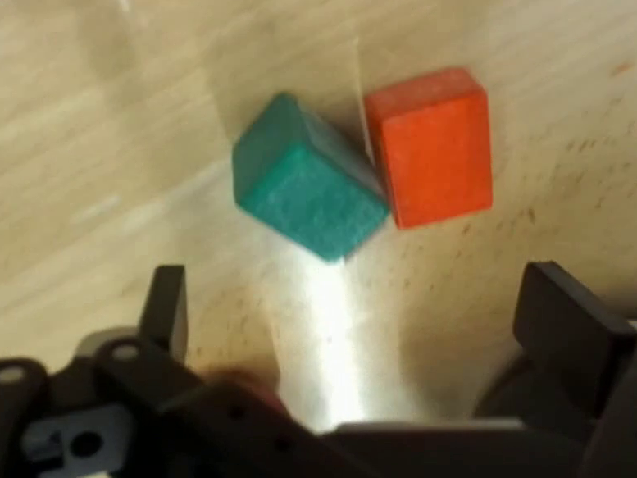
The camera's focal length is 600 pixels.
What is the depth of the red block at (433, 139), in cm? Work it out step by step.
True size ≈ 3.9 cm
Edge pixels: (417, 77), (454, 217)
Apparent size = √((454 - 417)² + (217 - 77)²) = 145 px
Depth = focal length × true size / apparent size = 600 × 3.9 / 145 = 16.1 cm
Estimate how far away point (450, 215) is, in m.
0.166
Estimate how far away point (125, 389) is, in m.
0.102
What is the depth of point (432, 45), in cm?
16.0
